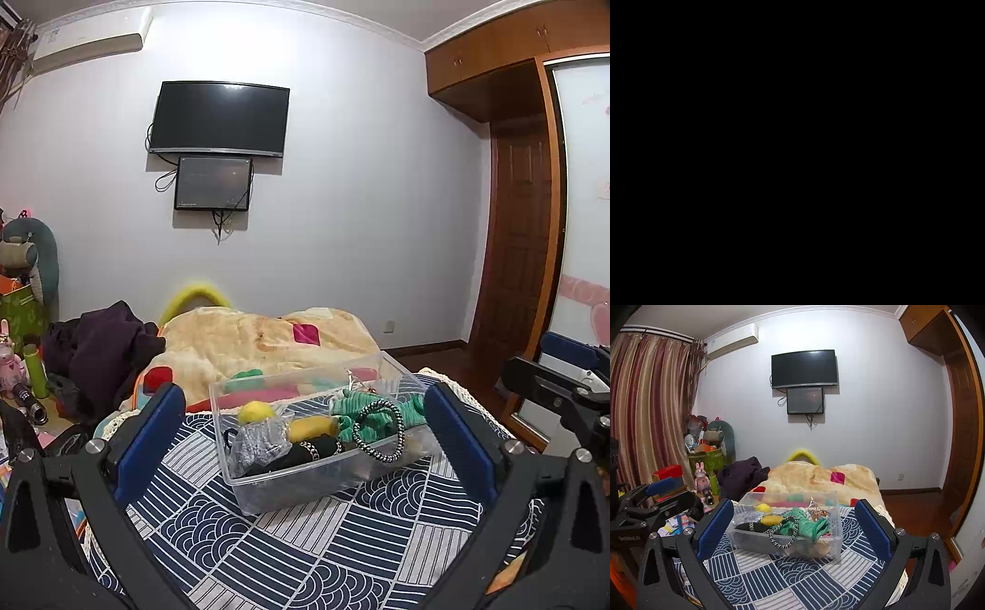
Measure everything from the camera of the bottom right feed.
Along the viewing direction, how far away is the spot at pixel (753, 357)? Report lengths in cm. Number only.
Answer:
147.4
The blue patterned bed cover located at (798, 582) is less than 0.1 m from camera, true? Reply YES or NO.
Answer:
NO
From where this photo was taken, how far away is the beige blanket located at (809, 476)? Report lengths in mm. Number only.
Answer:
846
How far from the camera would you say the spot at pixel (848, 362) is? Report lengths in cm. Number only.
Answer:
126.4
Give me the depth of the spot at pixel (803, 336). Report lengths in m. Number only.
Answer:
1.273
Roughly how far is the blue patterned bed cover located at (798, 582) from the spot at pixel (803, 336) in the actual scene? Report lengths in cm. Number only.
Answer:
202.9
